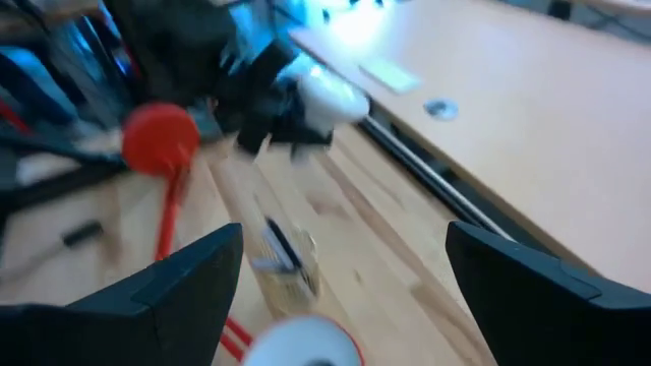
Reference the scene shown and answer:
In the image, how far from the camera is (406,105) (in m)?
0.81

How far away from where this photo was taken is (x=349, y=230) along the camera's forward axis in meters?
0.56

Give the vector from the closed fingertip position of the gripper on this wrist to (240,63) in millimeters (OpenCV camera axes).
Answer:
(-103, -149, 250)

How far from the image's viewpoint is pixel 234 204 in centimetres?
62.9

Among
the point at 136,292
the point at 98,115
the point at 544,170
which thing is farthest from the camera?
the point at 98,115

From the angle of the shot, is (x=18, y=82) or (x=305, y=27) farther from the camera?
(x=18, y=82)

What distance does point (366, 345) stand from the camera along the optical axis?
1.408ft

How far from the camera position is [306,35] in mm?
1189

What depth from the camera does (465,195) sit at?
610 mm

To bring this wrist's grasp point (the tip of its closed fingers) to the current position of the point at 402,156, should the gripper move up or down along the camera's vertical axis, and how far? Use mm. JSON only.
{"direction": "up", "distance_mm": 73}

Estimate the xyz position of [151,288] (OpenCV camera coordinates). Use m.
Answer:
(-0.034, 0.020, 0.063)

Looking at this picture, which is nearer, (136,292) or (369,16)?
(136,292)

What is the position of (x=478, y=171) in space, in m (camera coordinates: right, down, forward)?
(0.293, -0.022, 0.627)

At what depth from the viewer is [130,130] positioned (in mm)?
557

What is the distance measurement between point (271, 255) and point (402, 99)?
570 mm

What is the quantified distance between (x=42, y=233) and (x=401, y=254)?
2.178 feet

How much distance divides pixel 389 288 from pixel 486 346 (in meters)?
0.14

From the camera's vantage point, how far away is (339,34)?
46.07 inches

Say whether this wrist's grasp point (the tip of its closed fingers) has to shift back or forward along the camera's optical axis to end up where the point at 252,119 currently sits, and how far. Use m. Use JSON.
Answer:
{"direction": "forward", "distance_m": 0.217}

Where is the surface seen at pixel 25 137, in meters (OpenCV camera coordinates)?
(-0.553, -0.083, 0.604)

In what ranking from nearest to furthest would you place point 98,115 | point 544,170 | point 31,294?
point 31,294, point 544,170, point 98,115

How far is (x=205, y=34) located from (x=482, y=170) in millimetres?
534

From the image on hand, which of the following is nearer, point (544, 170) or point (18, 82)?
point (544, 170)

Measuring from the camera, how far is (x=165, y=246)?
545mm

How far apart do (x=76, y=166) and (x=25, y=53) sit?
6.527 feet

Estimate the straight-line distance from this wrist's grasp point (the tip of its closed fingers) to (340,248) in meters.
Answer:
0.44

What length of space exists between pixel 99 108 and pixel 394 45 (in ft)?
7.26
